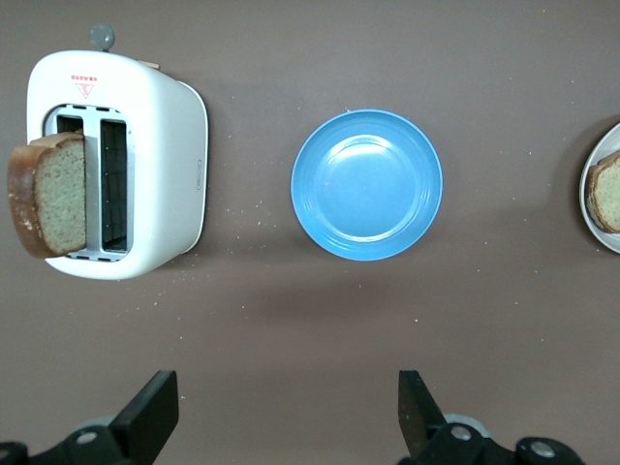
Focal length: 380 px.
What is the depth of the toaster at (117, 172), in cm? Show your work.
Real size ≈ 21.5 cm
Edges: (117, 54), (117, 278)
Size in pixels = 278 - 54 = 224 px
Distance from the camera = focal length · real size / size in pixels = 380 · 21.5 / 224 = 36.5 cm
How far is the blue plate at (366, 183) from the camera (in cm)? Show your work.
Real size ≈ 19.7 cm
Edges: (367, 109), (367, 260)
Size in pixels = 260 - 109 = 151 px
Distance from the camera = focal length · real size / size in pixels = 380 · 19.7 / 151 = 49.6 cm
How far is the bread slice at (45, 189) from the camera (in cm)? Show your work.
Real size ≈ 10.2 cm
Edges: (45, 137), (47, 257)
Size in pixels = √((47 - 45)² + (257 - 137)²) = 120 px
Distance from the camera = focal length · real size / size in pixels = 380 · 10.2 / 120 = 32.3 cm
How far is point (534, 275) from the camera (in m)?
0.539
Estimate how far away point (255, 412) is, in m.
0.589
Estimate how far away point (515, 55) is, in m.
0.482
